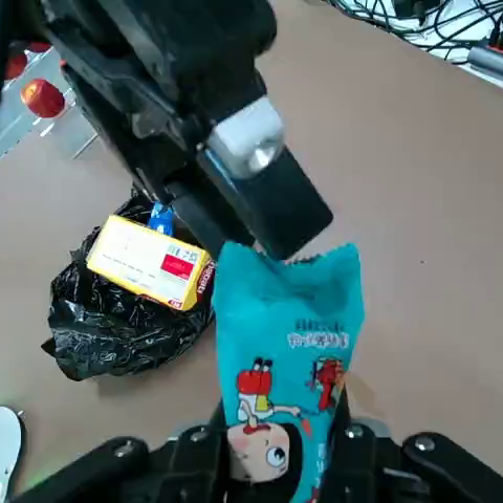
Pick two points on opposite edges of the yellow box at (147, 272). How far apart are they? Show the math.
True size ≈ 9.6 cm
Opposite edges: (139, 294), (162, 234)
Size in the image = √((162 - 139)² + (294 - 234)²) = 64 px
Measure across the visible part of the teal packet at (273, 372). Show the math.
True size ≈ 3.4 cm
Opposite edges: (218, 372), (343, 373)
Size in the image = √((343 - 218)² + (373 - 372)²) = 125 px
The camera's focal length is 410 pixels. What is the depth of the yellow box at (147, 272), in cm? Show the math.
Distance = focal length × true size / size in the image = 410 × 9.6 / 64 = 61.5 cm
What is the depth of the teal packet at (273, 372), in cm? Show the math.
Distance = focal length × true size / size in the image = 410 × 3.4 / 125 = 11.2 cm
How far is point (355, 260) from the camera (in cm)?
13.2
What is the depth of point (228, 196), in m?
0.17
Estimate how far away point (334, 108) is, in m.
0.73
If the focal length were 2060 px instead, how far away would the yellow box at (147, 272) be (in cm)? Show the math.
Distance = focal length × true size / size in the image = 2060 × 9.6 / 64 = 309.0 cm
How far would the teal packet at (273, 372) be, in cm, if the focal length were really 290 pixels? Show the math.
Distance = focal length × true size / size in the image = 290 × 3.4 / 125 = 7.9 cm
